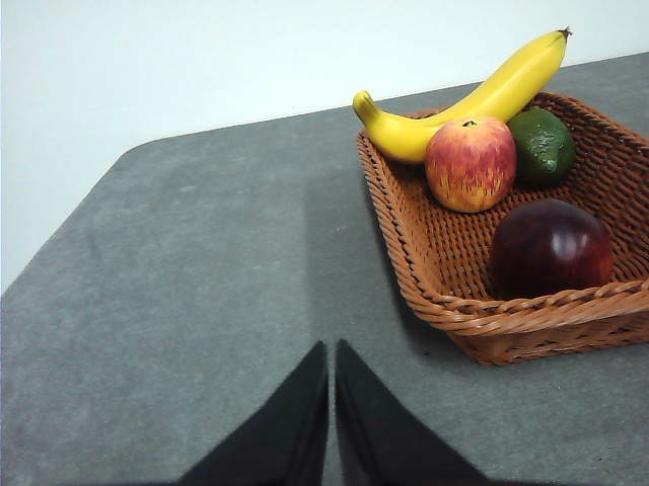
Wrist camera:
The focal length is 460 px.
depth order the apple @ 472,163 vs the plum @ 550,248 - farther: the apple
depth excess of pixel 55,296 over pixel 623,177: 6.3cm
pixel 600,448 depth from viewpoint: 21.1cm
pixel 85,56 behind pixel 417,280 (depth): 41.2cm
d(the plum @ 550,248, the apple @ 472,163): 11.5cm
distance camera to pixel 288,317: 32.2cm
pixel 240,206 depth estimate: 48.1cm
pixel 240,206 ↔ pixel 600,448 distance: 37.1cm
